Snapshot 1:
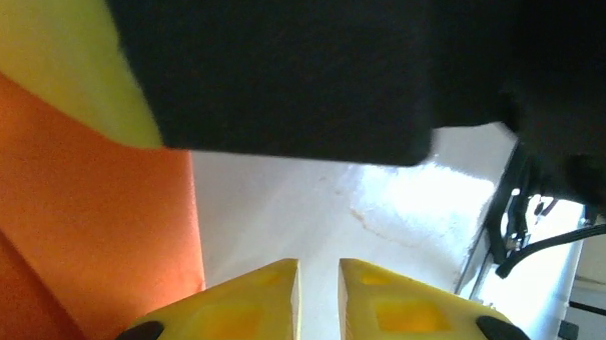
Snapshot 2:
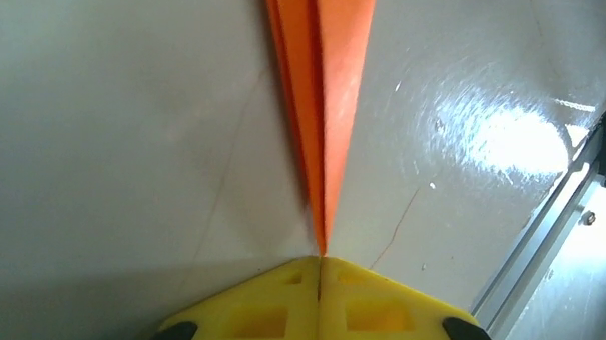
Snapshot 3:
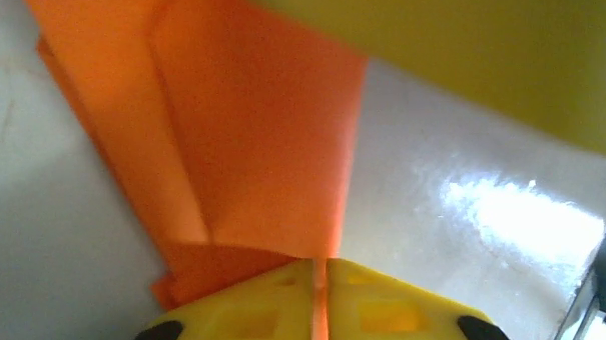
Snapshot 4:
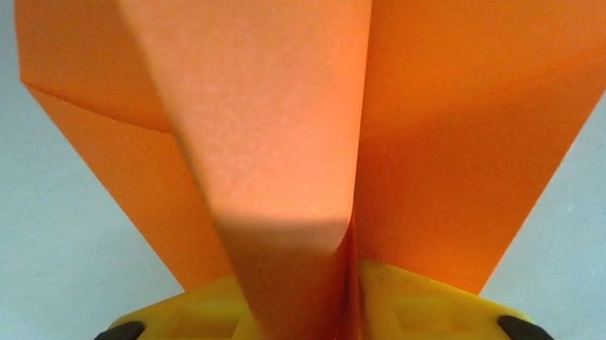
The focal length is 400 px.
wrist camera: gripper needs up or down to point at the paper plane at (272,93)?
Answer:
up
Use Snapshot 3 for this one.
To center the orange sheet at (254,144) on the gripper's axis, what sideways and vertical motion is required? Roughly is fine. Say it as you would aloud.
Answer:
fourteen millimetres to the left, thirty-five millimetres up
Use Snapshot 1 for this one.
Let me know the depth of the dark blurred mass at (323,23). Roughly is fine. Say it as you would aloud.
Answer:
thirty-six millimetres
